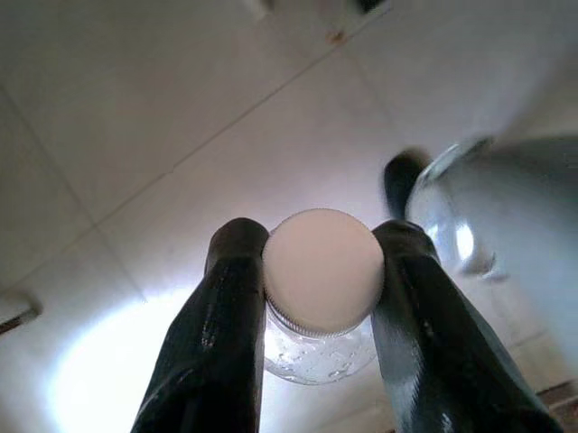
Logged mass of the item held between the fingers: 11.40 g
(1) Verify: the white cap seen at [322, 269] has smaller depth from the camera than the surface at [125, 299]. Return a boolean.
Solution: True
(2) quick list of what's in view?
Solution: white-capped clear container, dark gripper fingers, pale floor, blurry grey object
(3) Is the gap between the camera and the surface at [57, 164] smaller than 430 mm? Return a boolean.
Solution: False
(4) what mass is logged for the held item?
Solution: The held item's logged mass is 11.40 g.
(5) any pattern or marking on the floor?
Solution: straight lines, like tile joints
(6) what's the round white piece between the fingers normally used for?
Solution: closing a container
